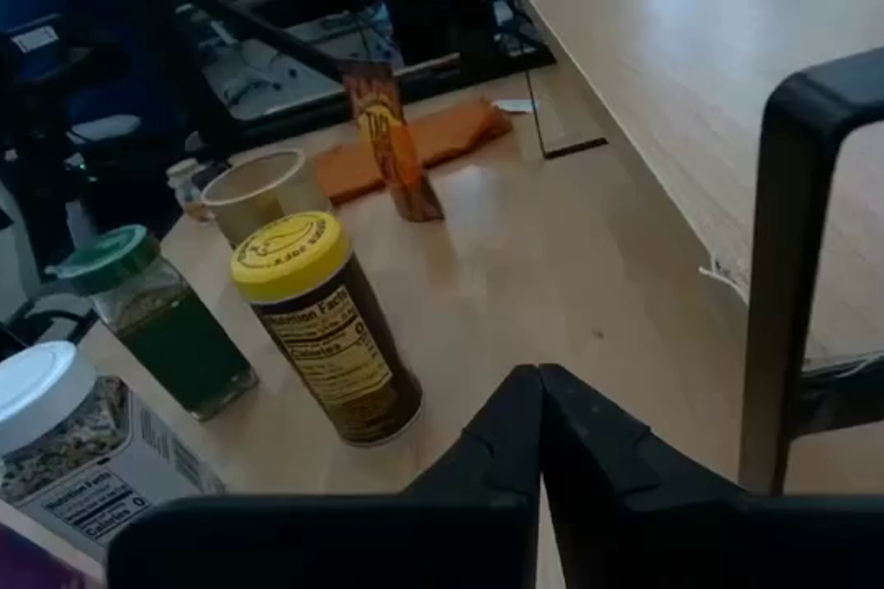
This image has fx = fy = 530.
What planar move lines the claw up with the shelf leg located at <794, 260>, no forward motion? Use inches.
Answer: right: 0.8, then up: 1.6
